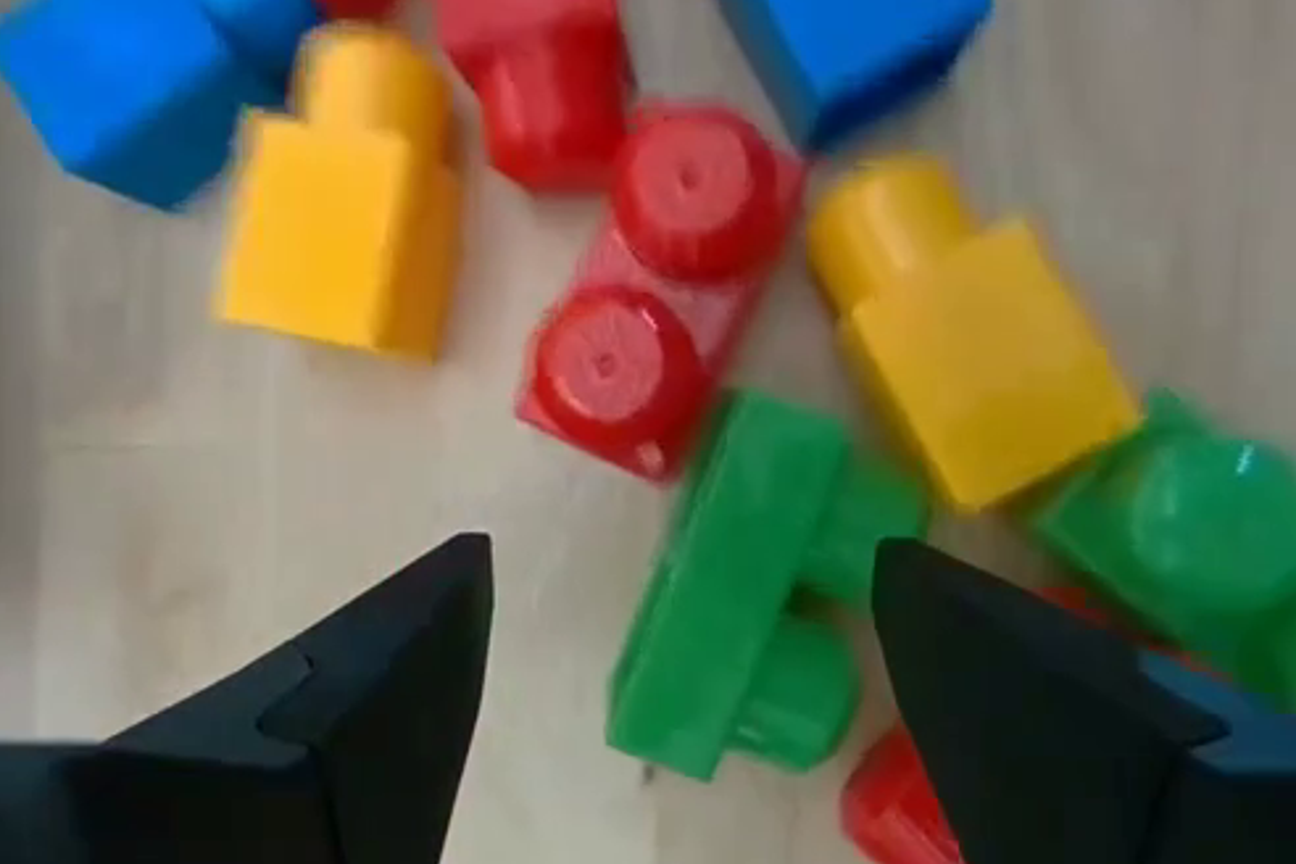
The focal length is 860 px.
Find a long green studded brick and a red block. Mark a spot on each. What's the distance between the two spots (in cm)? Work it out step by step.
Long green studded brick: at (738, 670), depth ≈ 13.5 cm
Red block: at (633, 346), depth ≈ 13.2 cm
Difference across the image ≈ 5.4 cm
Depth difference = 13.5 - 13.2 = 0.3 cm
Straight-line distance = √(difference across the image² + depth difference²) = √(5.4² + 0.3²) = 5.4 cm
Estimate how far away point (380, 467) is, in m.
0.178
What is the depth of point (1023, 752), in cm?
7.6
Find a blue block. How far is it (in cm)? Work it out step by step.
Position in the image: (135, 85)
Edge pixels: (45, 143), (212, 26)
Size in pixels = √((212 - 45)² + (143 - 26)²) = 204 px
Physical size ≈ 3.8 cm
Distance = focal length × physical size / size in pixels = 860 × 3.8 / 204 = 16.0 cm
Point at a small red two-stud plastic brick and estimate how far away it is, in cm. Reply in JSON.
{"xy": [896, 825], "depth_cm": 13.9}
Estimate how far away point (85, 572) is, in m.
0.187
